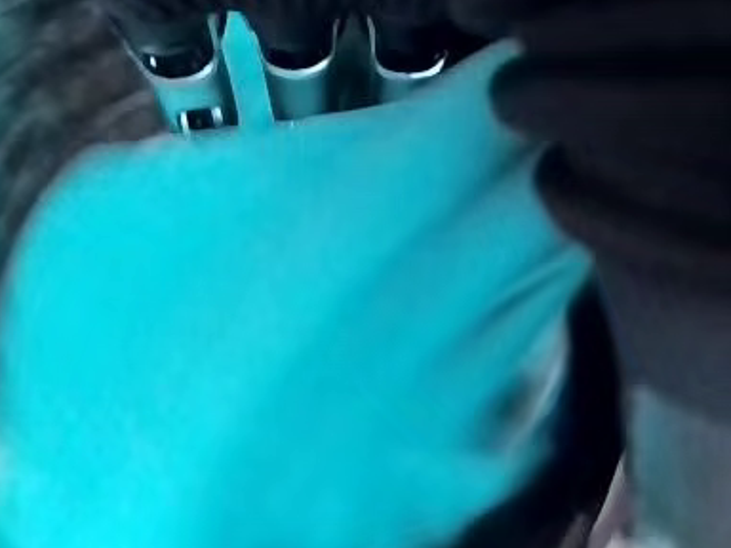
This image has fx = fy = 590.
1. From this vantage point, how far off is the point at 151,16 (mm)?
about 74 mm
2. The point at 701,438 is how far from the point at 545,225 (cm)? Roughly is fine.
about 3 cm
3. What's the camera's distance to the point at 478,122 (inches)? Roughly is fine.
about 3 in
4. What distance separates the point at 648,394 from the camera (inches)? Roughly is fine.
about 3 in
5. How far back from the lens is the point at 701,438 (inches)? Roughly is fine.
about 3 in
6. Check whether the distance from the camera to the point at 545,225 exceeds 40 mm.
yes
